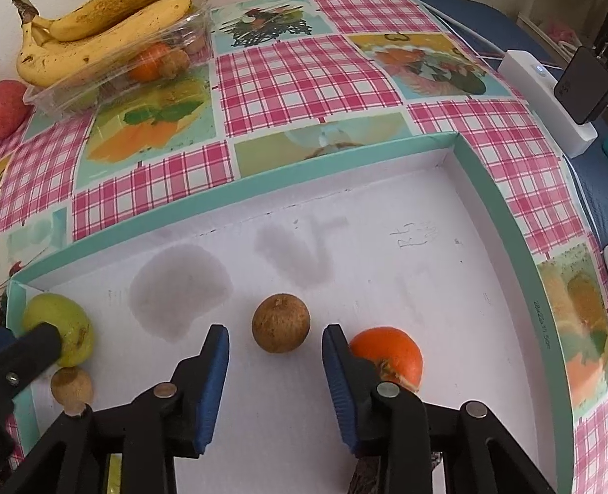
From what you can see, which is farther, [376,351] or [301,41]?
[301,41]

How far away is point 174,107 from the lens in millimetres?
200

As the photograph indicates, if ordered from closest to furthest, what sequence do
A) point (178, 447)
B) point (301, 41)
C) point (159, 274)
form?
point (178, 447) < point (159, 274) < point (301, 41)

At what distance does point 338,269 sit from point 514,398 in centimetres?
12.7

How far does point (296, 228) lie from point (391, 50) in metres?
0.199

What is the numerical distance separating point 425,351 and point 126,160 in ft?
0.721

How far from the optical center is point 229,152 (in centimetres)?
17.7

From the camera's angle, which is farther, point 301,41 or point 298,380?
point 301,41

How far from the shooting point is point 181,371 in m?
0.084

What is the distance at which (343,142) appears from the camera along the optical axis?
179 mm

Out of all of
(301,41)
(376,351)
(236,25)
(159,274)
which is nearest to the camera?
(376,351)

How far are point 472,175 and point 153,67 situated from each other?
0.254m

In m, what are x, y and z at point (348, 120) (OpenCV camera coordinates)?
(0.030, -0.082, 0.184)

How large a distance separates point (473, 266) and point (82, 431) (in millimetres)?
184

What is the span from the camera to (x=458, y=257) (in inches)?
6.04

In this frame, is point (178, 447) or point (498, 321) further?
point (498, 321)

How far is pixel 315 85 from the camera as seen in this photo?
0.646 feet

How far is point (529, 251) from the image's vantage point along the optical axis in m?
0.123

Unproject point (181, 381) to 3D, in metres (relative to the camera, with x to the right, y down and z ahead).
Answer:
(-0.036, 0.040, 0.079)

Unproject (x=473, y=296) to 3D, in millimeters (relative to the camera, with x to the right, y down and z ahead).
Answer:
(92, 26, 145)

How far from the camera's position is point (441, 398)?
0.417 ft

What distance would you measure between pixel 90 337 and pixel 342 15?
363 millimetres

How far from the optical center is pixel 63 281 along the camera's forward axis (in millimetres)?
150
